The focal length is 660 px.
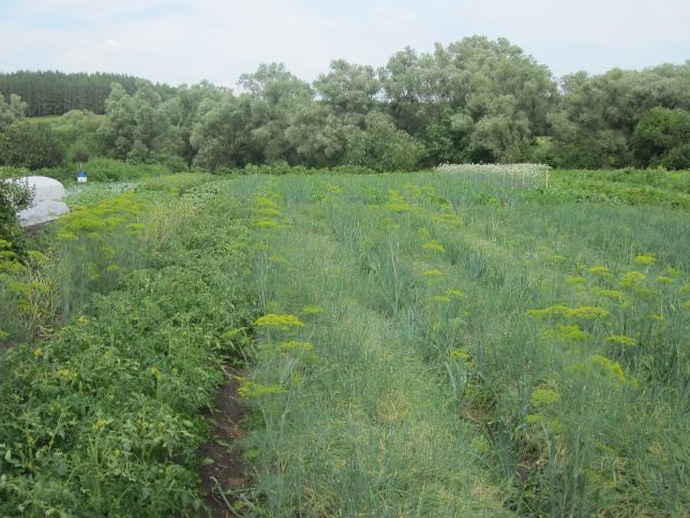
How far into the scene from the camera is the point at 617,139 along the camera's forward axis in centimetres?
3935

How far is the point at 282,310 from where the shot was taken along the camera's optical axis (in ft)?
21.5

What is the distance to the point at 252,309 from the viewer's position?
6.64 m

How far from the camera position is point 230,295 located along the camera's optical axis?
687cm

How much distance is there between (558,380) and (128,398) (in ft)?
9.92

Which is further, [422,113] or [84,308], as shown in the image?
[422,113]

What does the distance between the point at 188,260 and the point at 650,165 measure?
34366 millimetres

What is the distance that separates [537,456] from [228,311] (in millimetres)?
3246

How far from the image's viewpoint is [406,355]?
18.5ft

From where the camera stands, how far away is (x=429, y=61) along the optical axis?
174ft

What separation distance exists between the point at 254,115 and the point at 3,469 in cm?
5135

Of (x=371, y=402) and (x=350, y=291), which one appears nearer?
(x=371, y=402)

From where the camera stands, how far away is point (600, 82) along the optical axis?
40.9 metres

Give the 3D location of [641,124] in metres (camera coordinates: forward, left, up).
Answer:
(36.95, -16.51, 7.46)

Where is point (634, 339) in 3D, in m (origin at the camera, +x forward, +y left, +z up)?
(5.51, -2.41, -0.67)

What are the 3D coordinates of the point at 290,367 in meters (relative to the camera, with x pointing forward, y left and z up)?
(4.81, 0.39, -0.78)

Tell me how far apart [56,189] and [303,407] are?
1734 centimetres

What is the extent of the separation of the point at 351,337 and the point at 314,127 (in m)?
45.4

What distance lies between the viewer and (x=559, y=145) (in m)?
41.5

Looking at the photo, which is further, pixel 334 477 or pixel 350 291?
pixel 350 291

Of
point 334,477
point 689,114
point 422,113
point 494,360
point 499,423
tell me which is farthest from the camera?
point 422,113

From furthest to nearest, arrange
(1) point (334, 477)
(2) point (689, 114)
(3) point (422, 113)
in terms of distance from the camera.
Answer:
(3) point (422, 113)
(2) point (689, 114)
(1) point (334, 477)

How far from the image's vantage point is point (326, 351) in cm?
547
